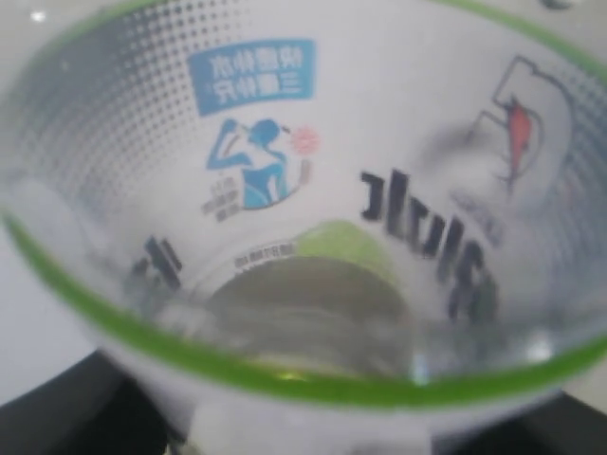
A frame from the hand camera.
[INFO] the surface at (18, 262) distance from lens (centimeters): 22
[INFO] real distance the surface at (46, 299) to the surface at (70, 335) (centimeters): 2
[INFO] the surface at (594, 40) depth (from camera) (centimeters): 30
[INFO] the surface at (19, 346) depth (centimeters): 19
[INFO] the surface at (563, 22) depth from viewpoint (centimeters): 31
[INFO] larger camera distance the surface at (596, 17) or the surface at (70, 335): surface at (596, 17)
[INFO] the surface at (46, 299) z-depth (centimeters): 20
